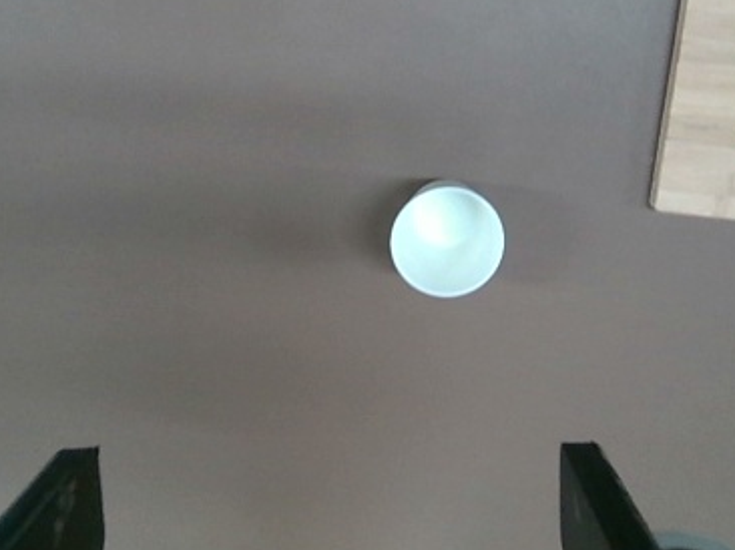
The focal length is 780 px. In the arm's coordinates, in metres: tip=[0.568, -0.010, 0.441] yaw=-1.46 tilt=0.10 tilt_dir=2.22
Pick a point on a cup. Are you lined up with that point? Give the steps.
Cup: at (446, 235)
Going straight down, the gripper lands at: (414, 153)
Error right in the picture: about 0.026 m
Error up in the picture: about -0.060 m
Picture right, in the arm's axes = (cos(yaw), sin(yaw)) = (cos(-1.46), sin(-1.46)) = (0.111, -0.994)
Picture up, in the arm's axes = (-sin(yaw), cos(yaw)) = (0.994, 0.111)
Move = error right * picture right + error up * picture up = 0.026 * (0.111, -0.994) + (-0.060) * (0.994, 0.111) = (-0.057, -0.033) m
Target = tip + move = (0.568, -0.010) + (-0.057, -0.033) = (0.511, -0.043) m
Length of the move = sqrt((-0.057)^2 + (-0.033)^2) = 0.066 m
Lined up (within 0.02 m)? 0.066 >= 0.02, so no
